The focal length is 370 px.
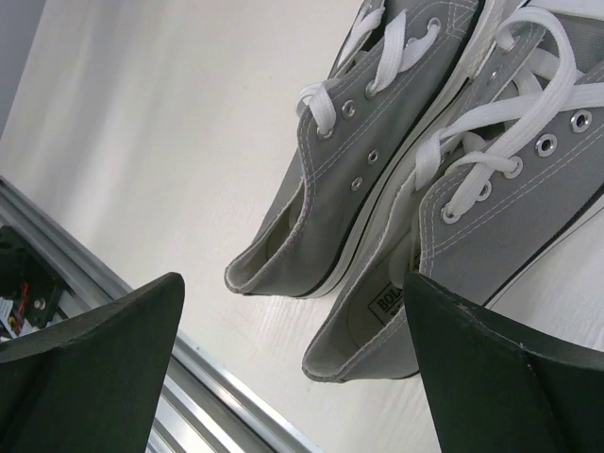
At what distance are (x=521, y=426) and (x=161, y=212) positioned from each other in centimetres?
34.9

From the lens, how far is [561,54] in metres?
0.137

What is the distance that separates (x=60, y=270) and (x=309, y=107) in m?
0.421

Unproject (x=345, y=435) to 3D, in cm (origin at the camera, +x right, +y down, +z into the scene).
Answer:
(2.8, 13.1, 23.3)

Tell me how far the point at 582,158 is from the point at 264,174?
0.685ft

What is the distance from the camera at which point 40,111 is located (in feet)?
1.812

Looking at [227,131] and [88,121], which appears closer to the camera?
[227,131]

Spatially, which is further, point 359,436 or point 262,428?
point 262,428

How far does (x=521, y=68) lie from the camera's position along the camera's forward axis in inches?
5.94

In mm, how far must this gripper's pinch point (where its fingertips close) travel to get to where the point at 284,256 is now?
48

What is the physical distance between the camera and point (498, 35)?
0.160m

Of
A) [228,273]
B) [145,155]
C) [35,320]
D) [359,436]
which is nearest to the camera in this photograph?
[228,273]

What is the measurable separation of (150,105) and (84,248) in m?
0.184

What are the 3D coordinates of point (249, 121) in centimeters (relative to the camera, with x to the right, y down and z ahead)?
(-4.5, -9.3, 31.7)

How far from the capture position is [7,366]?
64 mm

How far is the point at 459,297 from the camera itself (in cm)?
11.1

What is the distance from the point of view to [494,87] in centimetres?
14.9

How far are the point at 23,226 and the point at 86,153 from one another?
17.2 cm

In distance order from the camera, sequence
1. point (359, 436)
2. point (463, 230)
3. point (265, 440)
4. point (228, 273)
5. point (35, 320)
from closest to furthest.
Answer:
point (463, 230)
point (228, 273)
point (359, 436)
point (265, 440)
point (35, 320)

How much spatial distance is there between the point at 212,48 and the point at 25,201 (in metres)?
0.394

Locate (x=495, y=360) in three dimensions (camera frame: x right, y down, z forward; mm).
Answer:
(40, 27, 75)

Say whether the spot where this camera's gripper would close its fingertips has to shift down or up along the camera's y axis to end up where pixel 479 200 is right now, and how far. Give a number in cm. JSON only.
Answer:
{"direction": "up", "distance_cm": 3.2}

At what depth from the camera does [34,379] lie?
70mm

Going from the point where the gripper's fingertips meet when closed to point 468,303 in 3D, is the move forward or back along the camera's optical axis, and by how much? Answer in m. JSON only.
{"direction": "back", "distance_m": 0.043}

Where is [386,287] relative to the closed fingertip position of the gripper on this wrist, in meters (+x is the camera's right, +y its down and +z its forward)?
(0.045, 0.008, 0.032)

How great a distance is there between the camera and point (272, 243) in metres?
0.211

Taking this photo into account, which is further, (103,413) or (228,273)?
(228,273)
